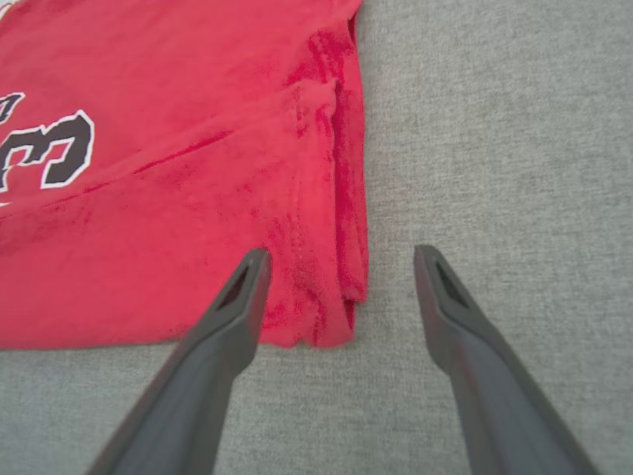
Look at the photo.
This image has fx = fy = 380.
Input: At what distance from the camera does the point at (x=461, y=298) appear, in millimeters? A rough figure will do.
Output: 87 millimeters from the camera.
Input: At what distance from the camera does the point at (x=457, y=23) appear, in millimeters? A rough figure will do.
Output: 153 millimeters from the camera.
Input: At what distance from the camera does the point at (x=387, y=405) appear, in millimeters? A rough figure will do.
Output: 121 millimeters from the camera.
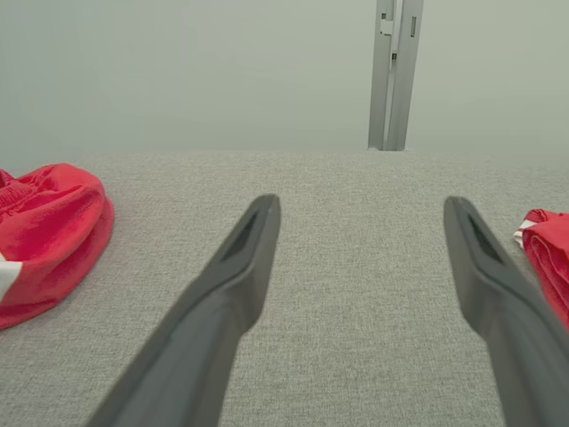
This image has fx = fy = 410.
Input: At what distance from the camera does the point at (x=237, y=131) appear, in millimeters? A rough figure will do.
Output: 834 millimeters from the camera.
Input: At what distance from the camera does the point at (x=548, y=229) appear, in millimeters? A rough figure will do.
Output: 269 millimeters from the camera.
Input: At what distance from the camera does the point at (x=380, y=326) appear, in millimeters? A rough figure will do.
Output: 261 millimeters from the camera.
